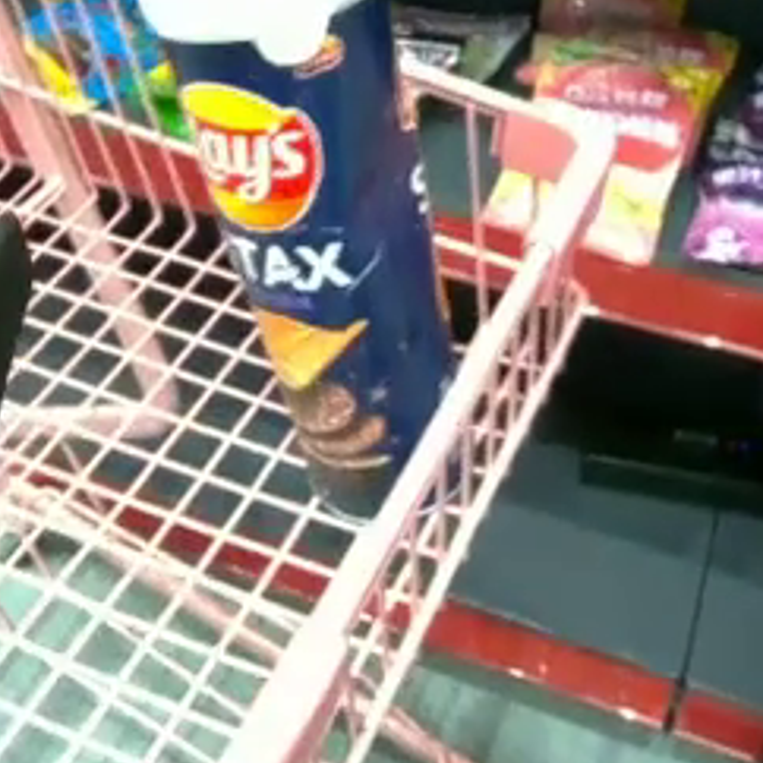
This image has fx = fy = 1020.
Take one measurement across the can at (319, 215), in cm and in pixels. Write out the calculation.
Physical span ≈ 6.1 cm
Edges: (230, 247), (420, 180)
Span in pixels = √((420 - 230)² + (247 - 180)²) = 201 px
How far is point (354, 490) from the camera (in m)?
0.367
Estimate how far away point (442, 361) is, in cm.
35.3
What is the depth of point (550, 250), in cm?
33.0
